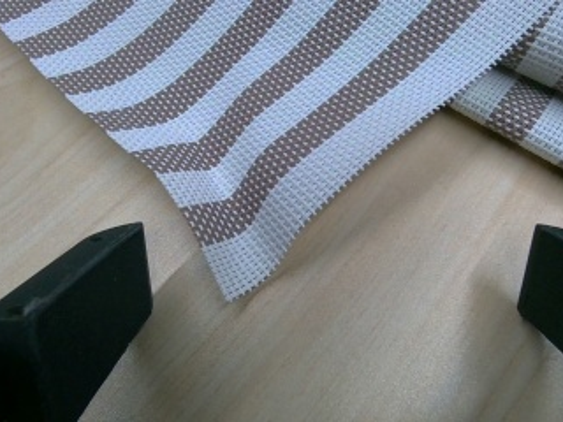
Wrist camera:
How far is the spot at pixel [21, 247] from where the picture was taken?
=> The spot at pixel [21, 247] sits about 4.3 in away.
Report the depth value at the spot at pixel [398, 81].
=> I'd estimate 4.3 in.
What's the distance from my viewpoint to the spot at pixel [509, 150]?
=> Around 4.6 in.
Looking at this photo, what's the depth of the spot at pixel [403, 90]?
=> Roughly 4.3 in from the viewpoint.
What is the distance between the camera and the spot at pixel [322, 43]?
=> It's about 4.7 in away.
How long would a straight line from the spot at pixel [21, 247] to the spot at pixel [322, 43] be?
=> Estimated: 4.2 in.
